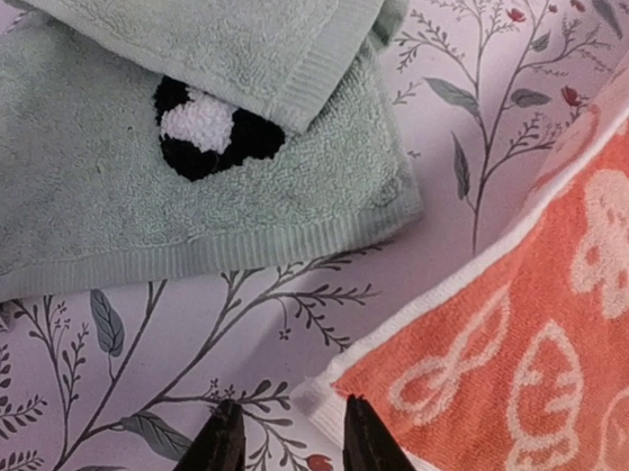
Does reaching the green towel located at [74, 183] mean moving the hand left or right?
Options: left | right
left
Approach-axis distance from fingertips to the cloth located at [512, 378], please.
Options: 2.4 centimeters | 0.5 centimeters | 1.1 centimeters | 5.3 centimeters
2.4 centimeters
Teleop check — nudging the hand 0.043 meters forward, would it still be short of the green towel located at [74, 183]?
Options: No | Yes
Yes
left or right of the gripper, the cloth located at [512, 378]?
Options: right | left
right
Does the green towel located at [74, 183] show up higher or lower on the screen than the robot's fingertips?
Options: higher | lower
higher
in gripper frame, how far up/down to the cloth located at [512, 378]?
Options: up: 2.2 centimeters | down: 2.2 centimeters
down: 2.2 centimeters
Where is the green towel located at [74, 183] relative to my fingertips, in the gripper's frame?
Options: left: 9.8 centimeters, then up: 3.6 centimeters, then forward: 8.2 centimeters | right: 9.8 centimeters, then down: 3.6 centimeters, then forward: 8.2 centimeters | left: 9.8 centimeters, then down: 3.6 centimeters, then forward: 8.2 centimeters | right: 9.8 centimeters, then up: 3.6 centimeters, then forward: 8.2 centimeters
left: 9.8 centimeters, then up: 3.6 centimeters, then forward: 8.2 centimeters
